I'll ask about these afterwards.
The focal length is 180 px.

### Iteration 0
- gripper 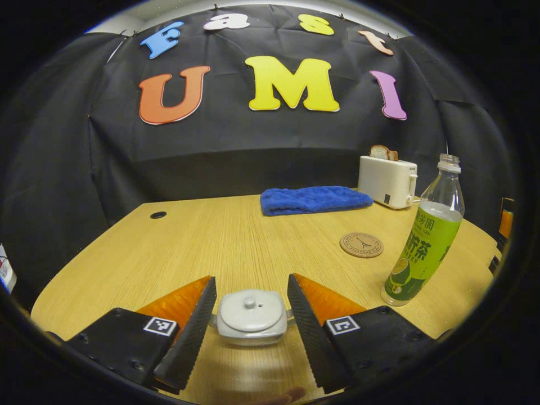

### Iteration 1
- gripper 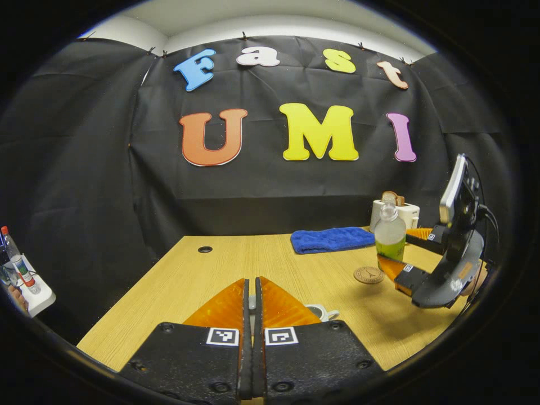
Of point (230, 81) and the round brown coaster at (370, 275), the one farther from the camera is point (230, 81).
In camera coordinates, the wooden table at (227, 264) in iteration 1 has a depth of 49 cm.
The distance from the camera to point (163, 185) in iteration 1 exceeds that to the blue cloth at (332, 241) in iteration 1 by 9 cm.
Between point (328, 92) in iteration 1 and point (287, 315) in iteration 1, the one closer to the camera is point (287, 315) in iteration 1.
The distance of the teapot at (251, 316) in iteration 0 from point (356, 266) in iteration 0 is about 21 cm.
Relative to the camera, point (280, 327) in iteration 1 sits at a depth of 7 cm.
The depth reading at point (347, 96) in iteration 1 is 69 cm.
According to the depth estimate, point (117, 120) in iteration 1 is 49 cm from the camera.
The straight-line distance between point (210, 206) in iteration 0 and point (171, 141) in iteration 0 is 31 cm.
